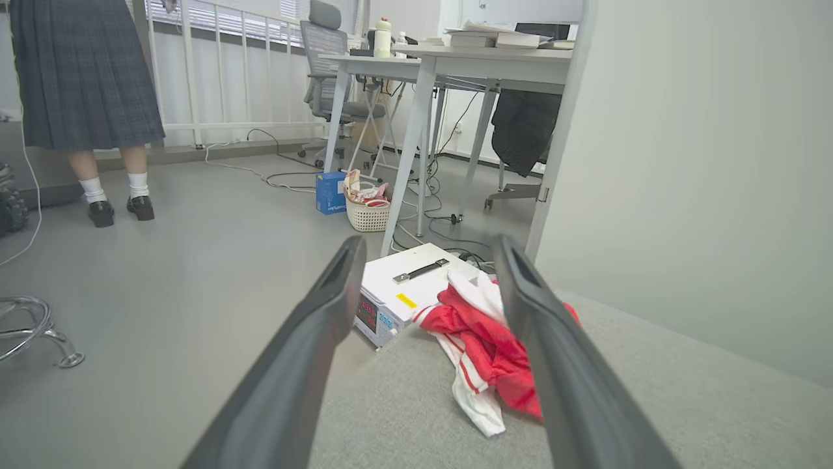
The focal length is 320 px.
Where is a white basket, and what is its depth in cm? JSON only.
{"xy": [368, 217], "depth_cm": 143.9}
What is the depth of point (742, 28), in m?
0.459
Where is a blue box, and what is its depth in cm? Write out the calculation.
Position in the image: (330, 204)
Edges: (330, 173), (331, 213)
Apparent size = sqrt((331 - 330)^2 + (213 - 173)^2) = 40 px
True size ≈ 20.9 cm
Distance from the camera = focal length * true size / apparent size = 320 * 20.9 / 40 = 167.2 cm
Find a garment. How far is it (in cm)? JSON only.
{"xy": [88, 95], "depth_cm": 102.2}
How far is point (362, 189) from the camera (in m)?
1.608
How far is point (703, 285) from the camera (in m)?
0.577
